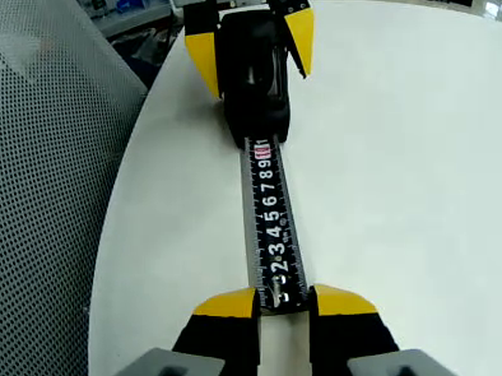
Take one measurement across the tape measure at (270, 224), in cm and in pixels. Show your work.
Real size ~ 2.6 cm
Opposite edges: (246, 230), (294, 220)
Size in pixels = sqrt((294 - 246)**2 + (230 - 220)**2) = 49 px
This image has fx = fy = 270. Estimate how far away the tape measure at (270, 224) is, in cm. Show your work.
Distance = focal length * real size / size in pixels = 270 * 2.6 / 49 = 14.3 cm
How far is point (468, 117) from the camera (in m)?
0.22
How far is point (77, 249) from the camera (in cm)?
14.8
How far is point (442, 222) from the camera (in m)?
0.15
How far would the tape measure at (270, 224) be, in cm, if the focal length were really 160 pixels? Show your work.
Distance = focal length * real size / size in pixels = 160 * 2.6 / 49 = 8.5 cm
